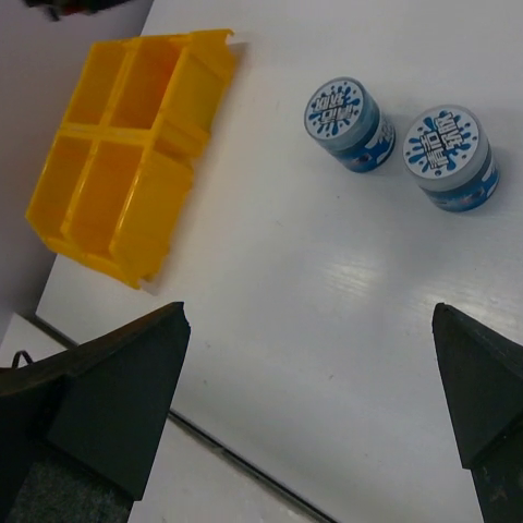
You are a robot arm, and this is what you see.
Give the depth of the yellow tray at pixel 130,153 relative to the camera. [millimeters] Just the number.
563

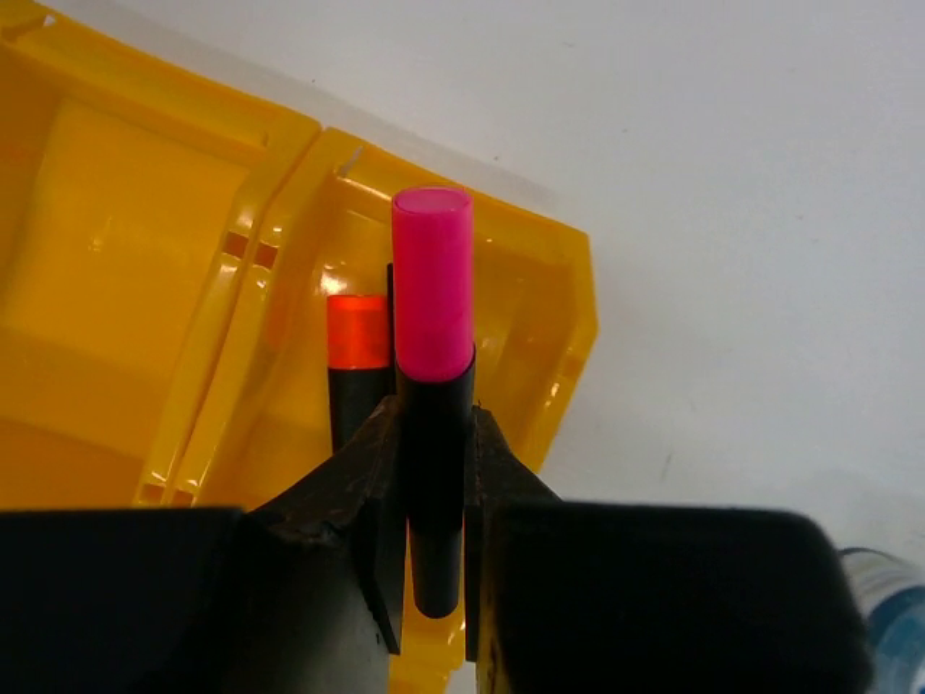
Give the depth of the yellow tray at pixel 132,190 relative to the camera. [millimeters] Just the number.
246

